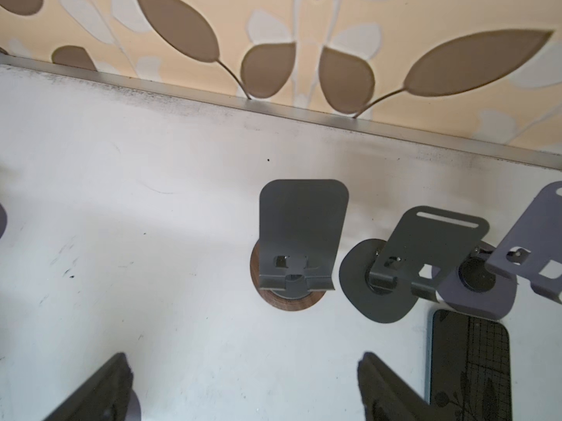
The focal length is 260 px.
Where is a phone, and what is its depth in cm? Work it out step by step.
Position in the image: (469, 391)
Edges: (429, 385), (510, 382)
Size in the image = sqrt((510 - 429)**2 + (385 - 382)**2) = 81 px
True size ~ 7.6 cm
Depth = focal length * true size / size in the image = 260 * 7.6 / 81 = 24.4 cm
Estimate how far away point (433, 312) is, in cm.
28.1
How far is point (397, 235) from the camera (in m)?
0.21
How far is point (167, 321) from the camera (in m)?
0.30
